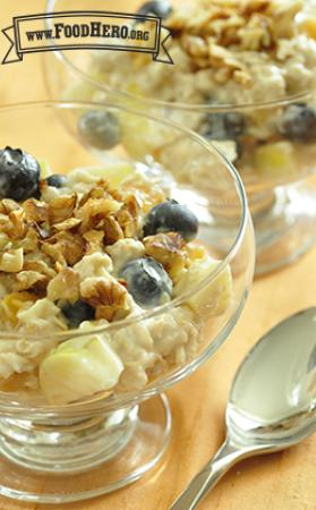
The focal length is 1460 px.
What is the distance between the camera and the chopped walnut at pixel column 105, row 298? 0.371 m.
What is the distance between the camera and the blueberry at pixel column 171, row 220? 0.405 m.
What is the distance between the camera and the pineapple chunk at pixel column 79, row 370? 0.360 m.
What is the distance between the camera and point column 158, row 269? 0.384 m.
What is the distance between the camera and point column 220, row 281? 0.385 m.
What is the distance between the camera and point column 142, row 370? 0.373 m.
